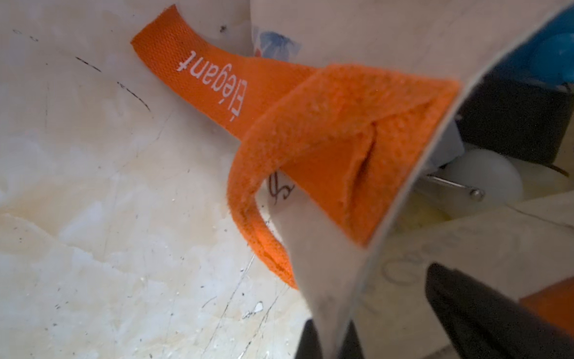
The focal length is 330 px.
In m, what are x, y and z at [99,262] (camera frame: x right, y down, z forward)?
(-0.108, 0.045, 0.212)

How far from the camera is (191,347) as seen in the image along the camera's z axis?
23.2cm

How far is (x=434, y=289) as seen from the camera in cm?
8.9

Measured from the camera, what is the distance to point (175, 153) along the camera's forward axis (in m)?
0.226

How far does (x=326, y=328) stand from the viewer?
83 millimetres

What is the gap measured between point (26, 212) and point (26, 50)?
3.33 inches

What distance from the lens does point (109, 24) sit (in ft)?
0.694

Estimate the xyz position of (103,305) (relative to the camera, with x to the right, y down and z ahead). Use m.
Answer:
(-0.105, 0.068, 0.213)

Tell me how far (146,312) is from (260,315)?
0.243ft

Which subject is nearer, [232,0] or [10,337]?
[10,337]

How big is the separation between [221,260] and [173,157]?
73 millimetres

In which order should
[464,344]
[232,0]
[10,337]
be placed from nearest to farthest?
[464,344], [10,337], [232,0]

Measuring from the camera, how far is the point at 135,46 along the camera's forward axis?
0.709 feet

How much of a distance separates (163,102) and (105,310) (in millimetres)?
121

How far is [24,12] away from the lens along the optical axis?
19.6cm

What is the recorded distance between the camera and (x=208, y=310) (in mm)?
235

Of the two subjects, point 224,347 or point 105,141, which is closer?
point 105,141

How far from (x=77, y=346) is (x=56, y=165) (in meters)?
0.097

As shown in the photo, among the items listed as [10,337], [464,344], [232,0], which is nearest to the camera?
[464,344]

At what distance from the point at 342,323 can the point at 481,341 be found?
0.107 feet

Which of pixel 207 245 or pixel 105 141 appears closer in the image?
pixel 105 141

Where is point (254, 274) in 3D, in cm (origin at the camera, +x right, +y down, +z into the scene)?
(-2.1, 6.3, 24.7)

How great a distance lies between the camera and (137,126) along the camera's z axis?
218 millimetres
